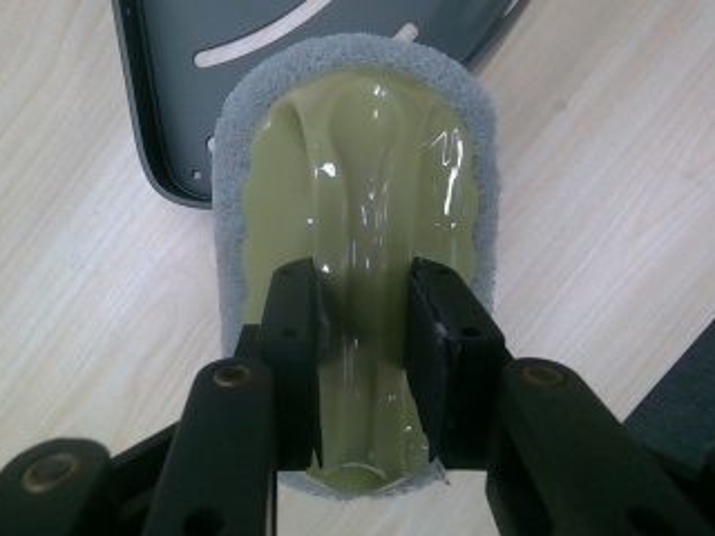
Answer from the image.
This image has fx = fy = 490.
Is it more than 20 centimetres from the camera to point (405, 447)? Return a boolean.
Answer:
false
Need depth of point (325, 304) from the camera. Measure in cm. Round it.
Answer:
~10 centimetres
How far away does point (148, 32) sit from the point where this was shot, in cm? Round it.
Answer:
~22 centimetres
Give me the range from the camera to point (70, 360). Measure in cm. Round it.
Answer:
~24 centimetres
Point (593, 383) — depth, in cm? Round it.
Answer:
~29 centimetres
